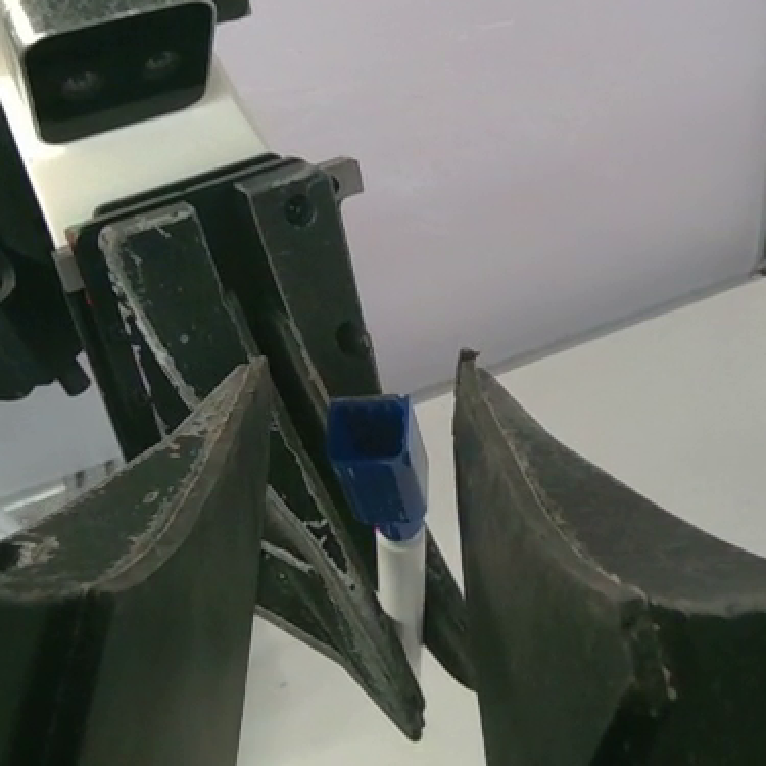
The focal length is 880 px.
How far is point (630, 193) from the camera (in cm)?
90.5
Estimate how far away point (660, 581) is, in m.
0.066
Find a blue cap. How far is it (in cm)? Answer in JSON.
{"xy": [378, 458], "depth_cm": 14.1}
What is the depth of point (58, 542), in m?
0.077
